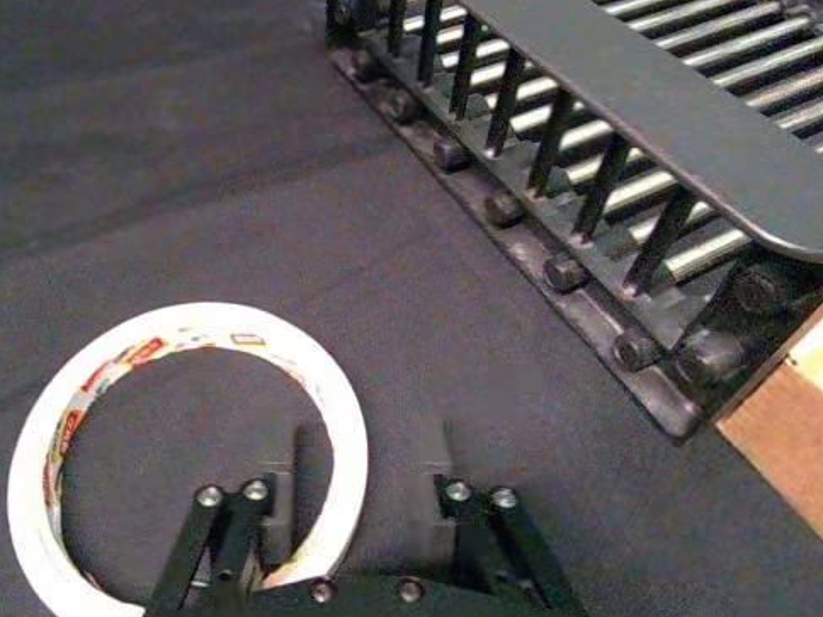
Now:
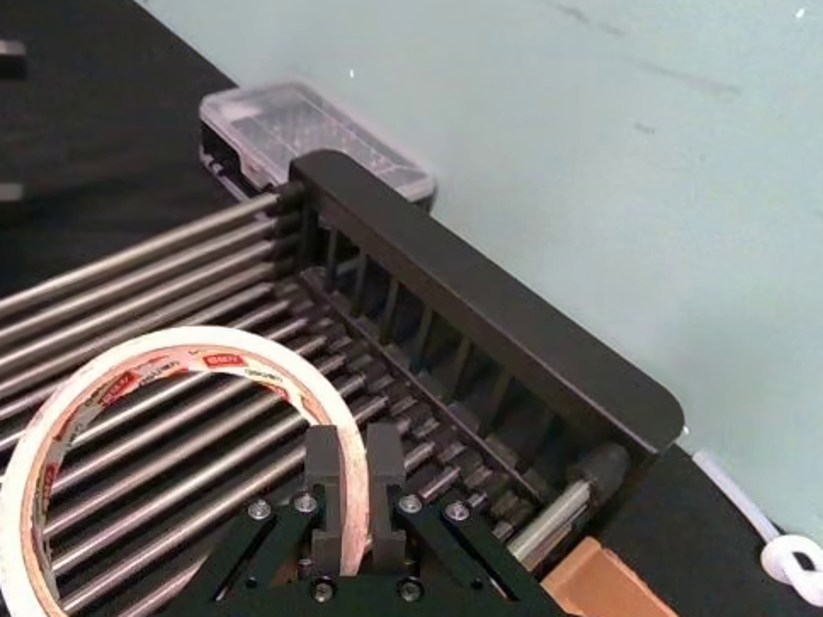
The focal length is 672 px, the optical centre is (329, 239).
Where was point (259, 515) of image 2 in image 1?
on the gripper
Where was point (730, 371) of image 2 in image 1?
out of view
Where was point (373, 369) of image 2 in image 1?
[817, 14]
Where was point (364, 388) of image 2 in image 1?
[807, 29]
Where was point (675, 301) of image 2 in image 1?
out of view
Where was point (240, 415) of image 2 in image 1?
[681, 35]
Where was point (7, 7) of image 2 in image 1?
out of view
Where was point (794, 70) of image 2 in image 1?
out of view
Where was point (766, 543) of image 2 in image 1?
out of view
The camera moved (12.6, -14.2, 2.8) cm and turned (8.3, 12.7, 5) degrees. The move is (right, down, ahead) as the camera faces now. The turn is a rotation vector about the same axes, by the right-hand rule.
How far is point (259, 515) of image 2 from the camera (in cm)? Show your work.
In image 1: it moves with the camera, so can't triangulate
Depth ≈ 14.8 cm
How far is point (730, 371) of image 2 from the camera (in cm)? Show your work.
In image 1: out of view, so can't triangulate
Depth ≈ 30.7 cm
